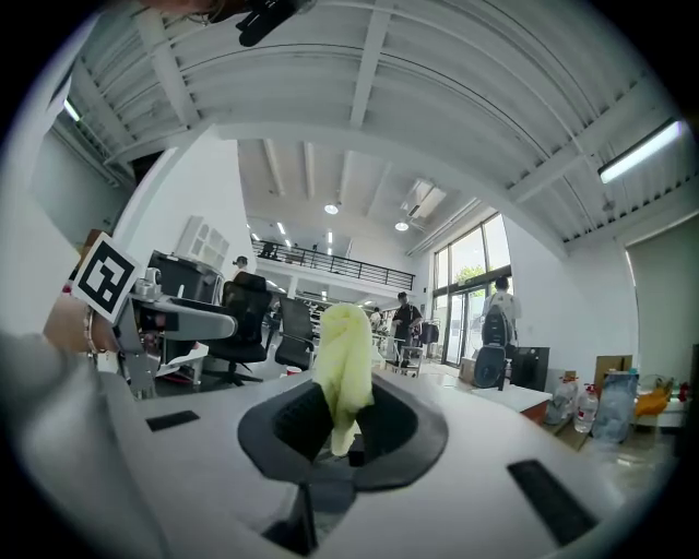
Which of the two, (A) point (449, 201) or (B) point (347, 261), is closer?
(A) point (449, 201)

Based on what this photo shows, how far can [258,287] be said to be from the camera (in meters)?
1.630

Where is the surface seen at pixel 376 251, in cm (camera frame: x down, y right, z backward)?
(-142.0, 112.2, -686.8)

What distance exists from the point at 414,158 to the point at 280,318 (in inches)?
76.32

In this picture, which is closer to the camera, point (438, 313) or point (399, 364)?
point (399, 364)

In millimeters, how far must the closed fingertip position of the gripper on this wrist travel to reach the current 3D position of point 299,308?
1679

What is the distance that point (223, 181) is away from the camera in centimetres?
224.3

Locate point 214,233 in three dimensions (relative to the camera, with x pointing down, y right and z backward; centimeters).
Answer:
(-91.2, -236.9, -233.8)

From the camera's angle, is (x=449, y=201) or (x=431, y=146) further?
(x=449, y=201)

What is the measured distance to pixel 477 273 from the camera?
4.085 meters

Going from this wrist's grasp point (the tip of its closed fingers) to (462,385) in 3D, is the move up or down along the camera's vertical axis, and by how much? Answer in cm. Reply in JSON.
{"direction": "down", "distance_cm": 191.8}

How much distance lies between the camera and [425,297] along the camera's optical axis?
19.697ft

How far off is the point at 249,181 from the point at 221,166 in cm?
391.5

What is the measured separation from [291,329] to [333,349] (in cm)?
146.6

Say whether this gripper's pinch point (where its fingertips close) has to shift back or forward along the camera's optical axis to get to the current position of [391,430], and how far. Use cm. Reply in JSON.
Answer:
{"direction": "back", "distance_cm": 4.1}

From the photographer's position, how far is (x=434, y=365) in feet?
14.118

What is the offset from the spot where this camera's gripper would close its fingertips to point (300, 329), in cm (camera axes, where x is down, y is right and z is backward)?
(38.9, -48.2, -147.2)

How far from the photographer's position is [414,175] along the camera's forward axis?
422.1 centimetres

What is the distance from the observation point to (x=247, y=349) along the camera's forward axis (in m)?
1.166

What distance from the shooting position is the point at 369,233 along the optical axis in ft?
22.287

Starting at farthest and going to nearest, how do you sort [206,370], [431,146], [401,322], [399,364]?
1. [401,322]
2. [399,364]
3. [431,146]
4. [206,370]

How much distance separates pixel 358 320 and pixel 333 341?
20mm

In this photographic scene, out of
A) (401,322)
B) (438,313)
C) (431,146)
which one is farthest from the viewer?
(438,313)

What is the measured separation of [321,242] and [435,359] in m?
6.137

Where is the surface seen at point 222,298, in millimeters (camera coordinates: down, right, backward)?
(132, -1240, -1366)

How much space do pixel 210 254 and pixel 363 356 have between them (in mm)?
3306

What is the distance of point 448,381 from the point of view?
2.842 meters
